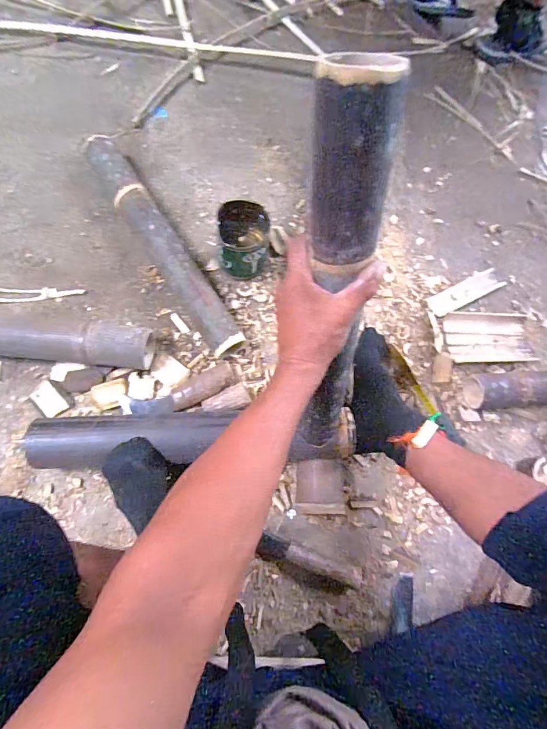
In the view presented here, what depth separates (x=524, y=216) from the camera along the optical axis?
34.72 inches

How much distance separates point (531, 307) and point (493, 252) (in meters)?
0.146

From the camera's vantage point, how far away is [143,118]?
2.683ft

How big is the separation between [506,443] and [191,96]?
3.218 ft

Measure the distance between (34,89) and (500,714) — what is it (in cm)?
127.8

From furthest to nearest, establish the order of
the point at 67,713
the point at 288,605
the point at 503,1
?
the point at 503,1 → the point at 288,605 → the point at 67,713

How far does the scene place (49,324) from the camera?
0.682m

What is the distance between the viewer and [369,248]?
35.5 centimetres

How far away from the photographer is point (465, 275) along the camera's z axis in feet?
2.704

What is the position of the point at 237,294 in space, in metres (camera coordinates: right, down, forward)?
(-0.071, -0.136, 0.746)

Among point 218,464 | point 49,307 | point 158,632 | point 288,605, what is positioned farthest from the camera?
point 49,307

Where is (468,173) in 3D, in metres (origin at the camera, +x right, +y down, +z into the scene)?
(0.450, -0.439, 0.882)

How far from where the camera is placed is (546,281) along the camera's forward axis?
846mm

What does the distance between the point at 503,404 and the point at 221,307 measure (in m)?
0.547

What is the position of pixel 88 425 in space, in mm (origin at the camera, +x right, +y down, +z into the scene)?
(-286, 95, 593)

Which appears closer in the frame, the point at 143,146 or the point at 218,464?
the point at 218,464

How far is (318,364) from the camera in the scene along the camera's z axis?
0.386 meters

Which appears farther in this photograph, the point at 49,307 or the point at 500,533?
the point at 49,307

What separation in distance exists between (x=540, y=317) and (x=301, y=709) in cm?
83.3

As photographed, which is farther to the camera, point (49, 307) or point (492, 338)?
point (492, 338)

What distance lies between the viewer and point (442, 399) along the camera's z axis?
74.2cm

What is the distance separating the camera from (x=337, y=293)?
14.63 inches

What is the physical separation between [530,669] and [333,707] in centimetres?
25.0
